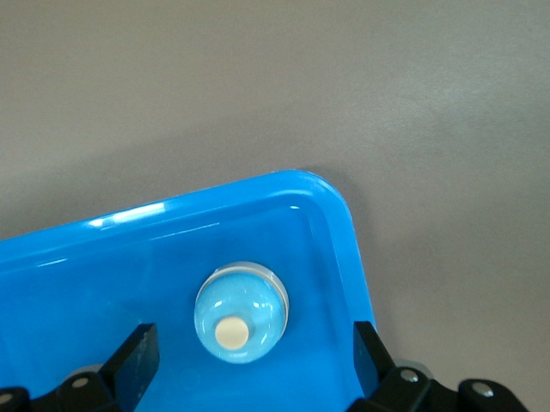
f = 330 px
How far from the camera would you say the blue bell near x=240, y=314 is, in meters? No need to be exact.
0.20 m

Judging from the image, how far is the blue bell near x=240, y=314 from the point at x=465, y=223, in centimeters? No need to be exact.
16 cm

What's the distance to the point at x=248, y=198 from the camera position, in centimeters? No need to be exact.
20 cm

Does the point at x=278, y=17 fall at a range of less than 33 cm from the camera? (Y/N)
Y

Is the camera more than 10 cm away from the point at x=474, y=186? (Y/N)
Y

